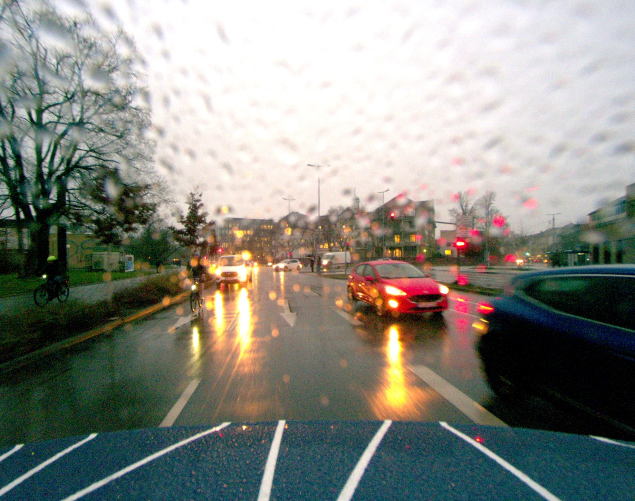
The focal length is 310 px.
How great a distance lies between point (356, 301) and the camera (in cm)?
1027

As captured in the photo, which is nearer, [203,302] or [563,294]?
[563,294]

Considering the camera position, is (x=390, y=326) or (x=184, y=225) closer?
(x=390, y=326)

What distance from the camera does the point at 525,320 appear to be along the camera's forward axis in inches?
129

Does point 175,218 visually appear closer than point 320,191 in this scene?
Yes

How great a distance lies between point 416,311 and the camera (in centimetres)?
766

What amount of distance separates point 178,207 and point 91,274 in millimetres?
11187

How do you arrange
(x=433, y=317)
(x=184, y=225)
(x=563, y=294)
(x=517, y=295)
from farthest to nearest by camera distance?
1. (x=184, y=225)
2. (x=433, y=317)
3. (x=517, y=295)
4. (x=563, y=294)

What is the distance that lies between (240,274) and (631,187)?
3420 cm

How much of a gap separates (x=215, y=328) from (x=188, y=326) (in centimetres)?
89

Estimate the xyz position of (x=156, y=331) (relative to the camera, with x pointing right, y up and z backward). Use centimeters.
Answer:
(-408, -202, -742)

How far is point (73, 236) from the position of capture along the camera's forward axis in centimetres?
4666

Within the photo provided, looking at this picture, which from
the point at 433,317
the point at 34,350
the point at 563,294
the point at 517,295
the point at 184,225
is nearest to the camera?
the point at 563,294

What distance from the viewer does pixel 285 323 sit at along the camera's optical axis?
26.8 feet

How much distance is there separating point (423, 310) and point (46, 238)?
27.1 m

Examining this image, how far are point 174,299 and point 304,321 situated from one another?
7.29m

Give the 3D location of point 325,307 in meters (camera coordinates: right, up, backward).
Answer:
(0.19, -1.94, -10.69)

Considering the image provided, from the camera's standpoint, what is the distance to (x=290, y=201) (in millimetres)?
56820

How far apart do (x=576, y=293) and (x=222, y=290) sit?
1765cm

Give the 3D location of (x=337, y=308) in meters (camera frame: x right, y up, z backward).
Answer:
(0.61, -1.93, -10.48)

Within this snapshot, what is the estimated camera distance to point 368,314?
9361 mm

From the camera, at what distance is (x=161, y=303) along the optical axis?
11854 mm

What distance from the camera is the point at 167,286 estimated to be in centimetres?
1328
